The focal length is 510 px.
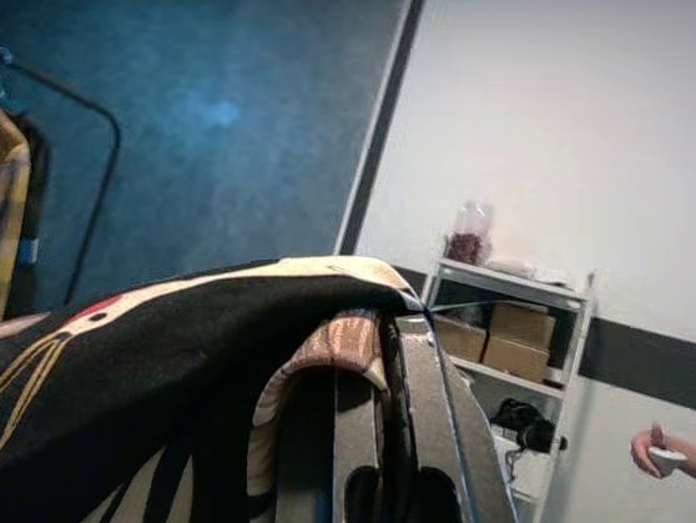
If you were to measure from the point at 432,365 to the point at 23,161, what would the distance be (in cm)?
91.3

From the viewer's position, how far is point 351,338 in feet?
0.262

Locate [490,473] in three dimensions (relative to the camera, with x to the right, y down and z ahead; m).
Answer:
(0.018, 0.027, 0.066)

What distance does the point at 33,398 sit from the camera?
82 millimetres

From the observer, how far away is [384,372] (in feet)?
0.258

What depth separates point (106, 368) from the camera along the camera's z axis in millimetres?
84

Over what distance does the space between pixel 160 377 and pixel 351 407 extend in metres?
0.033

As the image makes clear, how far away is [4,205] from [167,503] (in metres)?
0.873

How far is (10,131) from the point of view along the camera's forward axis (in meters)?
0.788

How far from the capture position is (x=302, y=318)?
8.7 cm

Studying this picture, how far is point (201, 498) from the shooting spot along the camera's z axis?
0.274 feet

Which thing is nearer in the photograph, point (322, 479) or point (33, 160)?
point (322, 479)

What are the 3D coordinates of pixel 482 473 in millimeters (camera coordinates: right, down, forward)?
(17, 27, 65)

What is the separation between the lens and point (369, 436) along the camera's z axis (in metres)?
0.066

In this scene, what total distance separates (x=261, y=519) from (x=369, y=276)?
4.5 centimetres

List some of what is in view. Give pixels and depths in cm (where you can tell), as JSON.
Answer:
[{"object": "shelf", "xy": [508, 380]}, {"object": "fabric", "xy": [142, 375], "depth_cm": 8.2}]

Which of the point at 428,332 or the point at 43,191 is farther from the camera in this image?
the point at 43,191
